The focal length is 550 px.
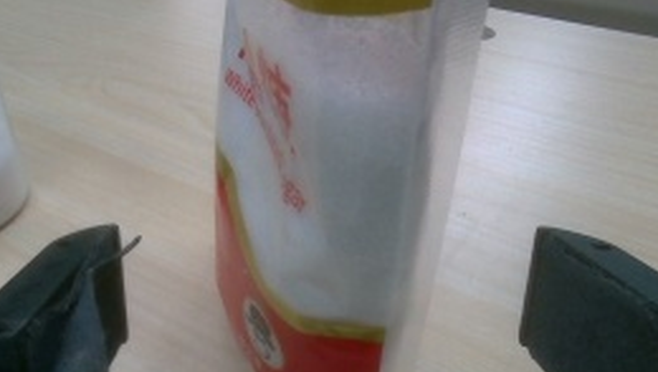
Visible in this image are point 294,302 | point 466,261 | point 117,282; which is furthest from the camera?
point 466,261

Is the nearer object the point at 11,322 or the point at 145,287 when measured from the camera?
the point at 11,322

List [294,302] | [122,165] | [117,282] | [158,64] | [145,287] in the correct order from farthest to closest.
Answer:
[158,64] → [122,165] → [145,287] → [294,302] → [117,282]

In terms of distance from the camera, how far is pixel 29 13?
486mm

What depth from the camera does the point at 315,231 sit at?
119mm

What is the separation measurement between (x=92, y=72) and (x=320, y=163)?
0.34m

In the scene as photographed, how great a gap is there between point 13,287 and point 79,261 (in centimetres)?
1.0

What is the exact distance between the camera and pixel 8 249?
0.23 m

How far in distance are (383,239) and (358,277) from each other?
1.2cm

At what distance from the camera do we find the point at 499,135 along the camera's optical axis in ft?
1.11

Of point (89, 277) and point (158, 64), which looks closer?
point (89, 277)

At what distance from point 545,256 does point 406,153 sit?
1.14 inches

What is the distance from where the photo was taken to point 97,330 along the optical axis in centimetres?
8.2

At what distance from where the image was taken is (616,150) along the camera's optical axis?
1.092 ft

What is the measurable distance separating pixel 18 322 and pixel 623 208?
0.938 ft

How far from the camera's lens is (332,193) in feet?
0.36

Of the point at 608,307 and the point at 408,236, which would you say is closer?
the point at 608,307

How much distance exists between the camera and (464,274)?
0.24m

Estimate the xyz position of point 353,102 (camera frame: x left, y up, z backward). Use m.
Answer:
(-0.004, 0.015, -0.100)

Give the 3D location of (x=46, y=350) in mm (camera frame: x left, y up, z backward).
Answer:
(36, -21, -66)

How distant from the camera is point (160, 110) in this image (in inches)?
13.60

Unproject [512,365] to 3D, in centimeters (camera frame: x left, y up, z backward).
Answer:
(-6.4, -6.4, -19.8)

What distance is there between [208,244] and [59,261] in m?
0.16
